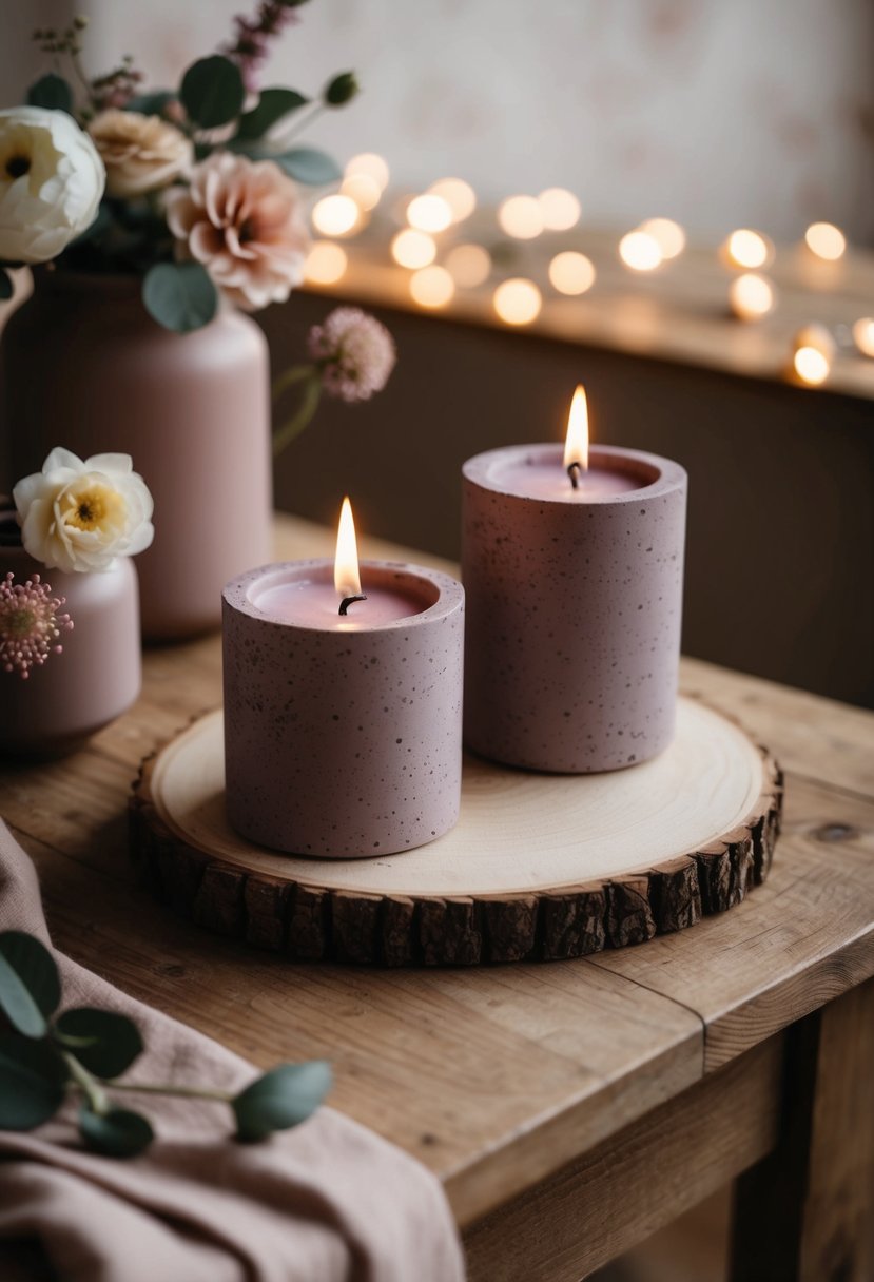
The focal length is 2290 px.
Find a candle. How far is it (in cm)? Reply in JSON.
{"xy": [570, 604], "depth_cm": 81.3}
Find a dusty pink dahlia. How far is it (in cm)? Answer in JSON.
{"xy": [243, 227], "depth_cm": 93.1}
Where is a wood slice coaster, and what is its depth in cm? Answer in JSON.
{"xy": [485, 862], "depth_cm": 77.7}
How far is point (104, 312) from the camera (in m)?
0.949
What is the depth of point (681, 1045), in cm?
72.4
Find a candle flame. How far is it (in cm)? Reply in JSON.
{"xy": [346, 554], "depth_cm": 78.1}
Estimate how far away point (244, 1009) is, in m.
0.736
